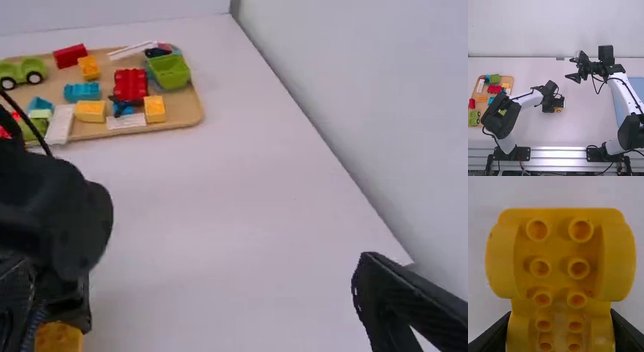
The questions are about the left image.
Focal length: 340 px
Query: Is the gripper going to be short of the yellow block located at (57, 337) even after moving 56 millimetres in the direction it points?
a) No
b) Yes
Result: b
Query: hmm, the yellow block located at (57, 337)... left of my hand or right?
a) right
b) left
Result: b
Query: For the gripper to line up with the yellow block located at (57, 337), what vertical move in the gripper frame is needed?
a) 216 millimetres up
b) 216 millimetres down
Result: b
